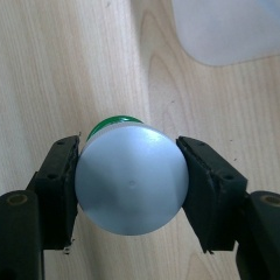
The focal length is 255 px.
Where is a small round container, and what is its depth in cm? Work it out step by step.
Pixel: (131, 179)
Edges: (79, 157), (183, 203)
Size in the image = √((183 − 79)² + (203 − 157)²) = 114 px
True size ≈ 3.9 cm
Depth = focal length × true size ÷ size in the image = 255 × 3.9 ÷ 114 = 8.7 cm
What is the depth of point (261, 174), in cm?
18.1
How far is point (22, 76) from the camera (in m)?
0.174
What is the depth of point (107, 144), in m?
0.085
